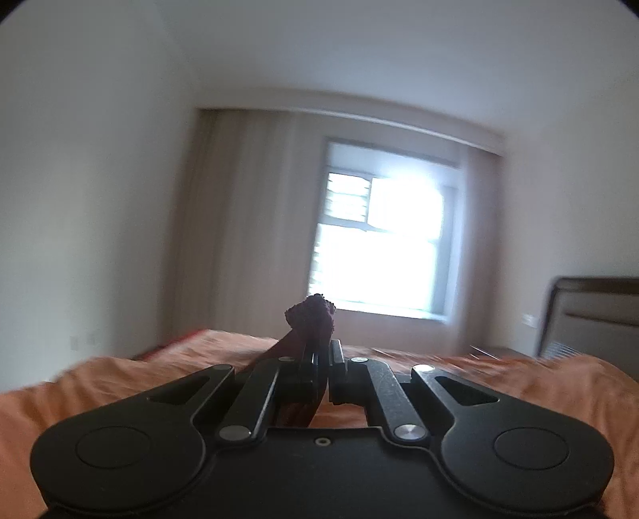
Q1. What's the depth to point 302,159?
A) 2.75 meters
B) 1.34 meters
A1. A) 2.75 meters

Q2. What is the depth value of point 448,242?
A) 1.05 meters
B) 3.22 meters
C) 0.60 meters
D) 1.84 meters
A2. B) 3.22 meters

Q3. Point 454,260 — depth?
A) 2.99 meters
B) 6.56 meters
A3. A) 2.99 meters

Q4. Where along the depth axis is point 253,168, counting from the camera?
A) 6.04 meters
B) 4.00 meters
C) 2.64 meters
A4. C) 2.64 meters

